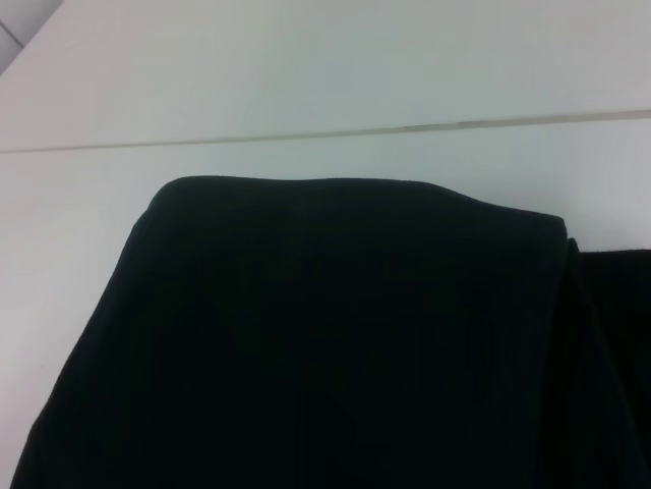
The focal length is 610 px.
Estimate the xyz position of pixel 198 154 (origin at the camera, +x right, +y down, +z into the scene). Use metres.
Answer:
(-0.092, -0.064, 0.428)

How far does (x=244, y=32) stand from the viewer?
0.508 m

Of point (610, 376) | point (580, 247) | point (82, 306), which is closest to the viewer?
point (610, 376)

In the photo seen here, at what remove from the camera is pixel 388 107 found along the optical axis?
14.51 inches

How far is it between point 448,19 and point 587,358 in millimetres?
251

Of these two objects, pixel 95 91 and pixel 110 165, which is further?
pixel 95 91

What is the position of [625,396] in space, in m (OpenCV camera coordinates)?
(0.100, 0.051, 0.213)

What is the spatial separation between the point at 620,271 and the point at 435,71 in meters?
0.177

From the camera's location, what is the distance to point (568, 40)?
0.336m

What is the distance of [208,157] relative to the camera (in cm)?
42.1

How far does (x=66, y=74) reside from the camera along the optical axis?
24.40 inches

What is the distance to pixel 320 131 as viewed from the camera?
383 mm

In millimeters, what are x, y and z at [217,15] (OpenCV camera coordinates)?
(-101, -203, 548)

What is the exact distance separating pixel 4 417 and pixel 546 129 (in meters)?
0.331

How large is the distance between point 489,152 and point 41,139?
42.2 centimetres

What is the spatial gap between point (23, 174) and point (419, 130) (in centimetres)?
36.2

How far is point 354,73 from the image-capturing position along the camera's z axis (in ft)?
1.327

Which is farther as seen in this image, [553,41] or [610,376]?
[553,41]

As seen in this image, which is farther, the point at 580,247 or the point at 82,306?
the point at 82,306

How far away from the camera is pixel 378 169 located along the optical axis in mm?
340

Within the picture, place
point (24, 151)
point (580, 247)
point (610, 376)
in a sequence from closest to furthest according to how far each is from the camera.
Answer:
point (610, 376), point (580, 247), point (24, 151)

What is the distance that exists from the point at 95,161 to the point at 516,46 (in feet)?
1.061

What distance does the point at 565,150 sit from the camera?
292 mm
